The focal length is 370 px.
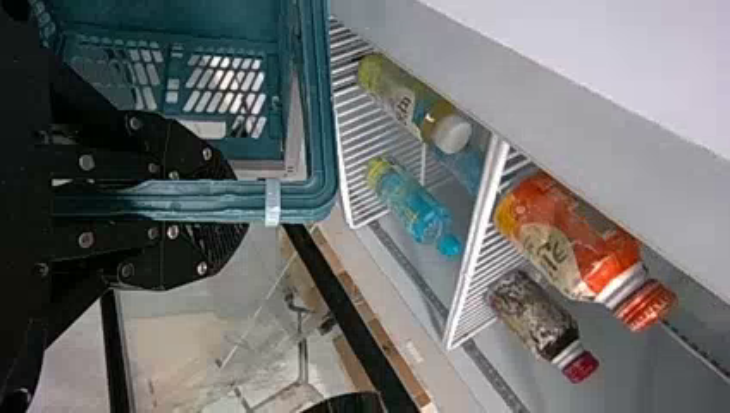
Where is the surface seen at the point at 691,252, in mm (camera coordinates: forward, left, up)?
(122, -108, -16)

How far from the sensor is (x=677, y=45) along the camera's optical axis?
0.468 ft

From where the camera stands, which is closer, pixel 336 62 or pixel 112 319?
pixel 336 62

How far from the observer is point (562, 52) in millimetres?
147

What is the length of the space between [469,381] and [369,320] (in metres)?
0.197

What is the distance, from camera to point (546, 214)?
291mm

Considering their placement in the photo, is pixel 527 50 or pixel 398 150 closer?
pixel 527 50

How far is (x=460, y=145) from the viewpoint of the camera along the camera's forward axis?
425 mm

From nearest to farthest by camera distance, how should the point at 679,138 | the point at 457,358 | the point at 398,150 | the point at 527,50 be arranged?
the point at 679,138 → the point at 527,50 → the point at 457,358 → the point at 398,150

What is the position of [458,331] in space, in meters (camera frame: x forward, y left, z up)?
(0.542, -0.136, -0.184)

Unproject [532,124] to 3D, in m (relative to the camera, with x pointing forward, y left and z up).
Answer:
(0.159, -0.072, 0.035)

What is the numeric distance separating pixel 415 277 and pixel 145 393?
601mm

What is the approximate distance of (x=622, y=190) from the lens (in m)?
0.135

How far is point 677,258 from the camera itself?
0.416 ft

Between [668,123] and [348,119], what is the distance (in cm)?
48.2

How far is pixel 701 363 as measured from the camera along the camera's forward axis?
0.548m

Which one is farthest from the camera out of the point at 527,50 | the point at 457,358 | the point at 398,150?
the point at 398,150

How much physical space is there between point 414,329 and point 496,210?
0.351m

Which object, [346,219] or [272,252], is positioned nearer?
[346,219]

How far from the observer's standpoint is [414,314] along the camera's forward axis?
62.8 cm

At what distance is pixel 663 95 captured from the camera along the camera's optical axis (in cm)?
12.3

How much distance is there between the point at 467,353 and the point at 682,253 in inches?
19.87

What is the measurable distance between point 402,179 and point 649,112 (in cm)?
48.8
